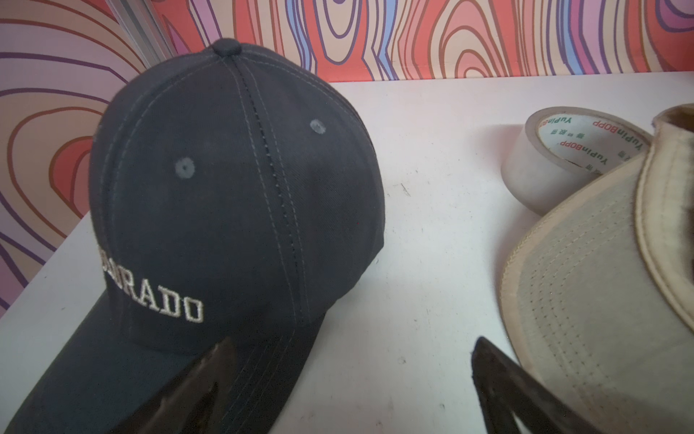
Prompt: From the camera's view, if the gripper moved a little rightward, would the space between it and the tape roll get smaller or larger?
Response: Smaller.

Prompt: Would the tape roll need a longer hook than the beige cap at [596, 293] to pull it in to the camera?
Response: Yes.

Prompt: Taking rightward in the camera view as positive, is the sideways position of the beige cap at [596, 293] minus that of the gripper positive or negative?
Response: Positive.

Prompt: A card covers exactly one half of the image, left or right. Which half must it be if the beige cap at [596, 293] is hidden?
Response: Right.

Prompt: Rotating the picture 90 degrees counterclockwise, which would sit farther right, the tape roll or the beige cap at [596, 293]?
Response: The beige cap.

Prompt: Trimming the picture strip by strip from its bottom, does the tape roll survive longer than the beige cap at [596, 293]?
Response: Yes.

